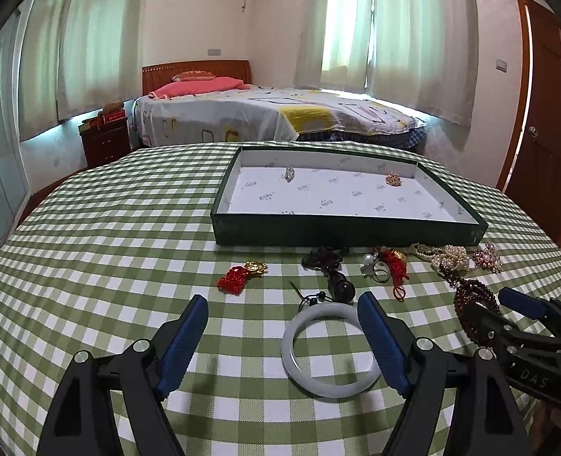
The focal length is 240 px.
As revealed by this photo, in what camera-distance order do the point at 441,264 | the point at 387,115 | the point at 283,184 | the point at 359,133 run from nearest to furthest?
the point at 441,264
the point at 283,184
the point at 359,133
the point at 387,115

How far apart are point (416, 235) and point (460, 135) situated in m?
1.717

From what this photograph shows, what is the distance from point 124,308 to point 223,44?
3.079 meters

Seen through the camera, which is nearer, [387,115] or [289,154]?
[289,154]

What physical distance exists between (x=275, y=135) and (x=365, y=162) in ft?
1.073

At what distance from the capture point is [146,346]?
0.067 meters

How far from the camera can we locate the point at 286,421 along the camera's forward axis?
0.318ft

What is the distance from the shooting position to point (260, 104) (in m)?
0.651

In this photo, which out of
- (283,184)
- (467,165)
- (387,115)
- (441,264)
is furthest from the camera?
(467,165)

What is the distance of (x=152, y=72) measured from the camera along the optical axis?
5.647 ft

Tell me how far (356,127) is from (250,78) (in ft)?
7.769

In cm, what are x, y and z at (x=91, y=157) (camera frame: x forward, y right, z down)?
(147.5, -163.7, -62.6)

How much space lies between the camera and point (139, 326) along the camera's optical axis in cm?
13.9

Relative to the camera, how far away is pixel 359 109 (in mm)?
1079

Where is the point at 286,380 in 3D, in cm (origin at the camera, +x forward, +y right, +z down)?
(11.9, 0.3, 9.1)

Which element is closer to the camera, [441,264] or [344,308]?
[344,308]

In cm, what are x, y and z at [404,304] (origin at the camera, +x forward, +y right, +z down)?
(16.6, 10.2, 6.3)

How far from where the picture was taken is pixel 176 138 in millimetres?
1125

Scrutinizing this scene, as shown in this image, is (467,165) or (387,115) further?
(467,165)

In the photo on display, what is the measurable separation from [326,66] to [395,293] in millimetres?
2167

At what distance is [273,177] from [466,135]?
1735 mm

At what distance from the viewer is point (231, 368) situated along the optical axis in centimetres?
12.4

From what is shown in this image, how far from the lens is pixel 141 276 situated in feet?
0.585
